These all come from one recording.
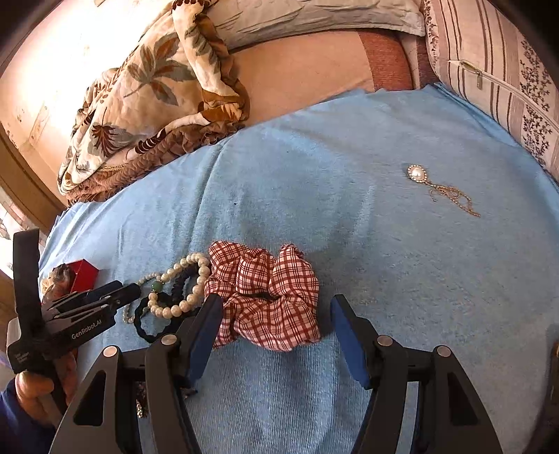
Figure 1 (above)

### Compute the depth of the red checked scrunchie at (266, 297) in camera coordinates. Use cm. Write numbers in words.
fourteen centimetres

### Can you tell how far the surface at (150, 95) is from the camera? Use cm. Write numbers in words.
twenty-seven centimetres

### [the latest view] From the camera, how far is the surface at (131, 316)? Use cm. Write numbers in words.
nineteen centimetres

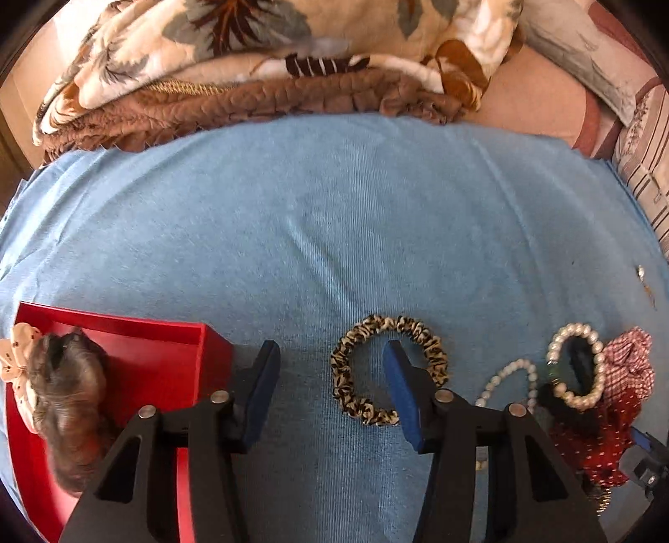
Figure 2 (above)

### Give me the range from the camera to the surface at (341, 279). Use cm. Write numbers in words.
fifteen centimetres

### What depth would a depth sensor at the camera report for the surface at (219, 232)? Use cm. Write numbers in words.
sixteen centimetres

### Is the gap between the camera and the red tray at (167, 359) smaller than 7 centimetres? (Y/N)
N

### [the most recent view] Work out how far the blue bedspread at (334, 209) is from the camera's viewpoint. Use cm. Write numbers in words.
seventeen centimetres

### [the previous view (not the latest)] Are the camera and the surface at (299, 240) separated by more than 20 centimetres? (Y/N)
N

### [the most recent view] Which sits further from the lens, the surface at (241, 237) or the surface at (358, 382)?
the surface at (241, 237)

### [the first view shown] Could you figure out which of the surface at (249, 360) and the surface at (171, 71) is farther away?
the surface at (171, 71)

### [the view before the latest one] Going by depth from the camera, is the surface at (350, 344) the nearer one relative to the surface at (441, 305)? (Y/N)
Y

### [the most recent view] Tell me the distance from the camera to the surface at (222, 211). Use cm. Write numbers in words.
seventeen centimetres

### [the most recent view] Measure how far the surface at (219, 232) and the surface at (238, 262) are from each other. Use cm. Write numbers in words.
three centimetres

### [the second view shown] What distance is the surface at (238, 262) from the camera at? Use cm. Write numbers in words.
fifteen centimetres

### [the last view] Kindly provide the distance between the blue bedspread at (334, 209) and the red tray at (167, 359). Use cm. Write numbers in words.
fourteen centimetres

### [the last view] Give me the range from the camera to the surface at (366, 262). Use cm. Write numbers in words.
fifteen centimetres

